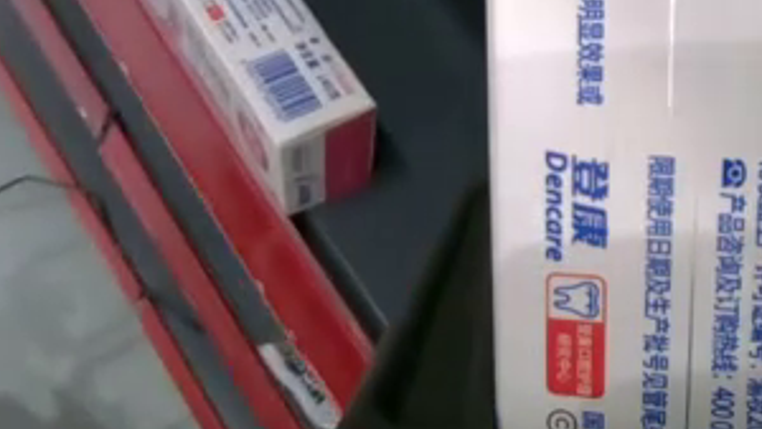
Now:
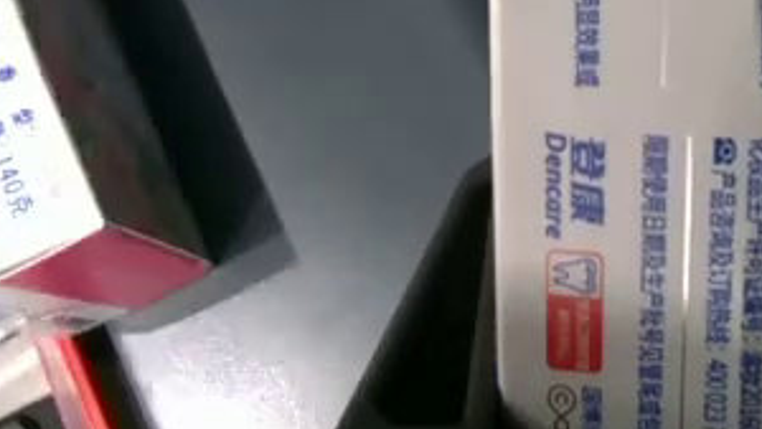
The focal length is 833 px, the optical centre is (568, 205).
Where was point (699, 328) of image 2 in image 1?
moved
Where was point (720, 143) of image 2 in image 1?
moved
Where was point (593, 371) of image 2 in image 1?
moved
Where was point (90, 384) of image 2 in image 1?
[305, 241]
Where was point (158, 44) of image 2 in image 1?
hidden
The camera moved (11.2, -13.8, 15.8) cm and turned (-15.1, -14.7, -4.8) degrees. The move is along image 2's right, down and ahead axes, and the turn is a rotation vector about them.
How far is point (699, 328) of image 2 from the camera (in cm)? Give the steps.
Match in image 1: it moved, so can't triangulate
Depth ~ 7.6 cm
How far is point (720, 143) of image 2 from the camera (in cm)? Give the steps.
Match in image 1: it moved, so can't triangulate
Depth ~ 7.3 cm
